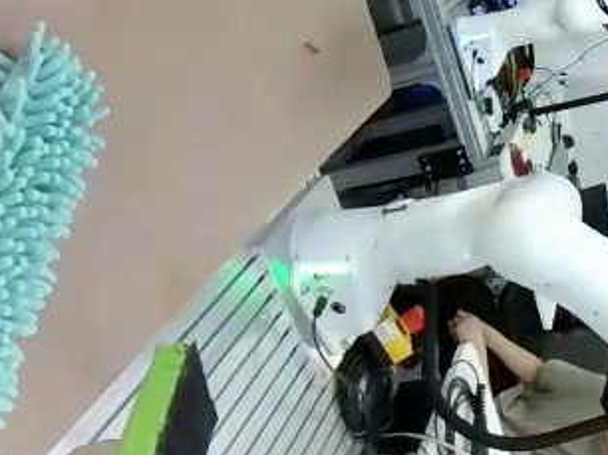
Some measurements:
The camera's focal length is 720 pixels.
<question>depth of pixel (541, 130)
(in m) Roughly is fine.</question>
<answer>2.46</answer>
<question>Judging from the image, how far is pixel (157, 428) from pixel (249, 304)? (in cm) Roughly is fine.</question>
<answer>81</answer>
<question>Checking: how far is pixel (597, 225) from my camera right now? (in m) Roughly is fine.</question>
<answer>2.18</answer>
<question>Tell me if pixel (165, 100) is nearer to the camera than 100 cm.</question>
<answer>yes</answer>
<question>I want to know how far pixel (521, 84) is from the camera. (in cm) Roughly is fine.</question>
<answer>237</answer>
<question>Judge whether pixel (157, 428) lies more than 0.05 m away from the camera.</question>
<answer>yes</answer>
